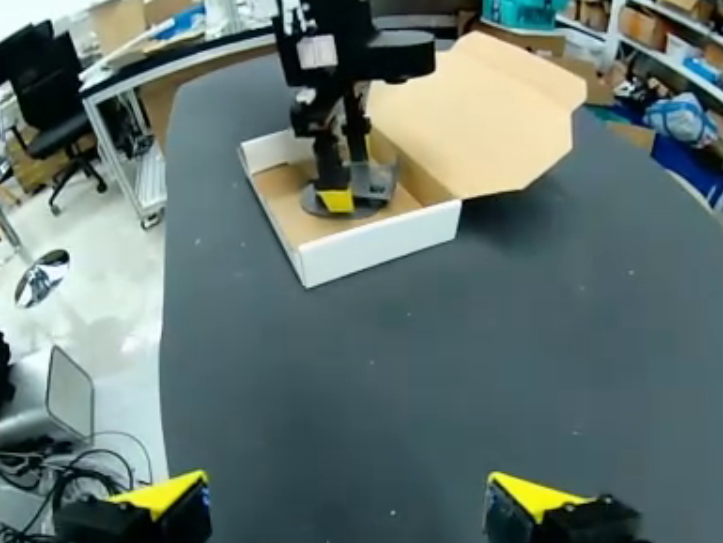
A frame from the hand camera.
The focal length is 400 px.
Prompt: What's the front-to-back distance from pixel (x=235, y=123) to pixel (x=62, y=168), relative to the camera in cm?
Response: Approximately 161.7 centimeters

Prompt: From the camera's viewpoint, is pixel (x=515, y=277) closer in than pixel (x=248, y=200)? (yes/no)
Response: Yes

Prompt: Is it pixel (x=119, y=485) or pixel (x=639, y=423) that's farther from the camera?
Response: Pixel (x=119, y=485)

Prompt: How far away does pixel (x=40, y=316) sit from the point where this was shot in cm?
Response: Approximately 132.5 centimeters

